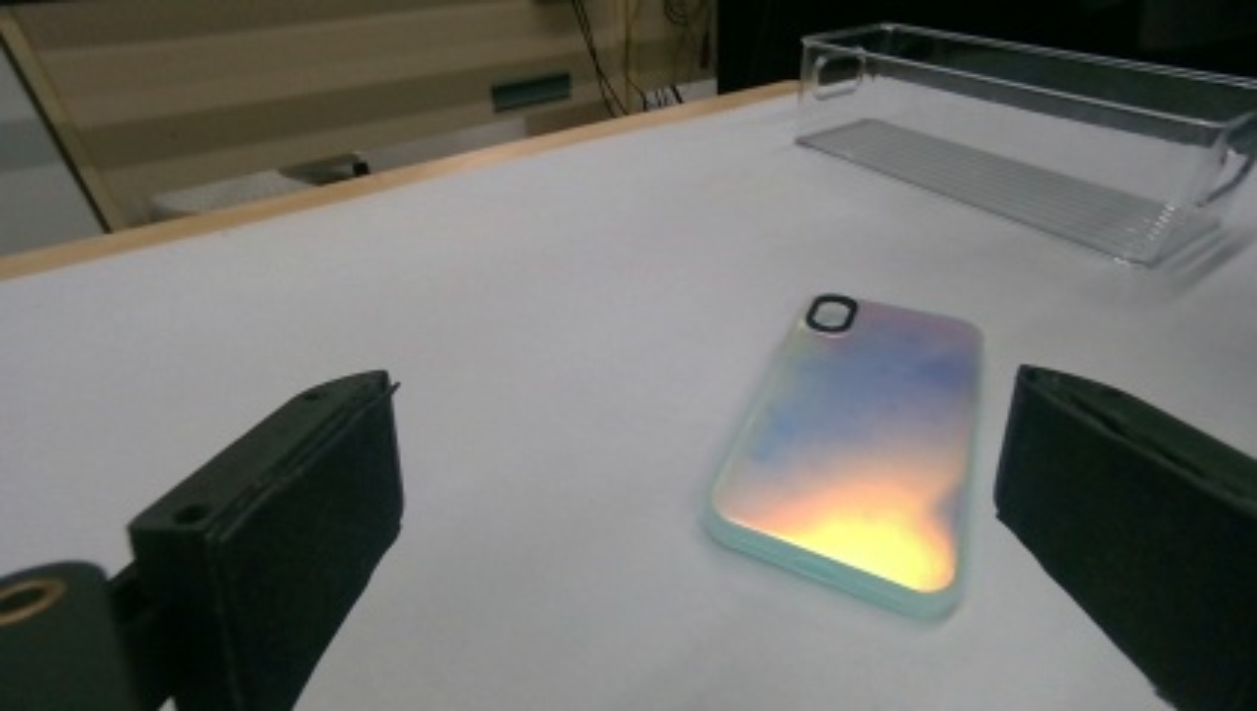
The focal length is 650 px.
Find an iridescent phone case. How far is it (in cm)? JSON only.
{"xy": [840, 496], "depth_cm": 20.1}
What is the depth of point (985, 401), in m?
0.25
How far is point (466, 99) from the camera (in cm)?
147.1
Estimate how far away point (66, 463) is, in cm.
22.7
